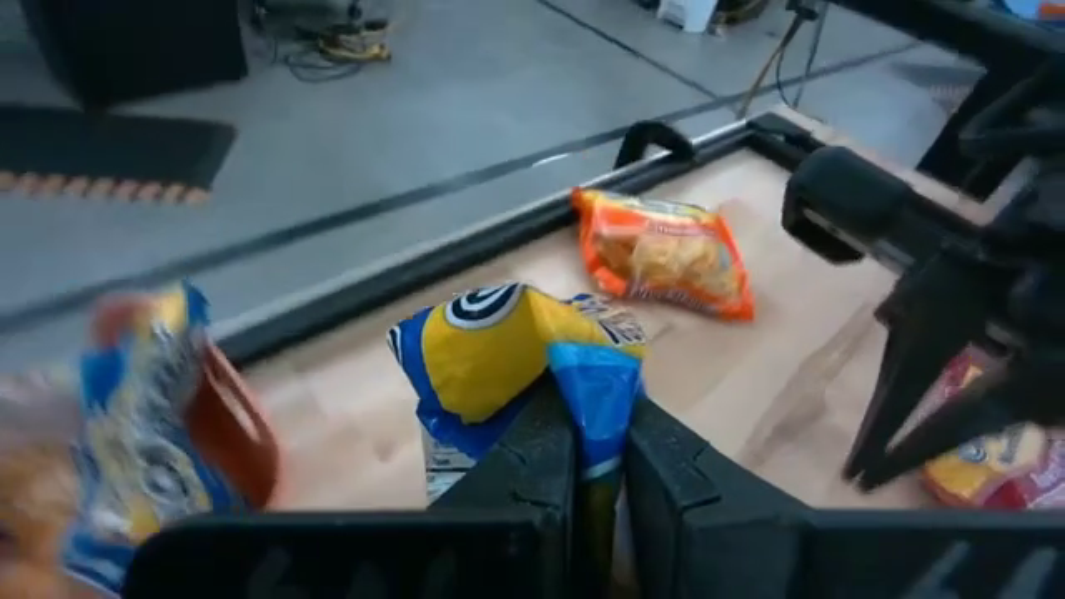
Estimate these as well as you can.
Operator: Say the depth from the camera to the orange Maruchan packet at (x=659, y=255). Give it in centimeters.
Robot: Roughly 40.6 centimeters.
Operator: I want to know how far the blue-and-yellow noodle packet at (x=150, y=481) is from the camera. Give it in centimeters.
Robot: Estimated at 19.0 centimeters.
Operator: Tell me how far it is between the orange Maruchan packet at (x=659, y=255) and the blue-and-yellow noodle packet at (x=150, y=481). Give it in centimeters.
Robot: Estimated: 33.1 centimeters.
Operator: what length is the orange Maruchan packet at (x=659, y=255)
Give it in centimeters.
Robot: 13.4 centimeters end to end.
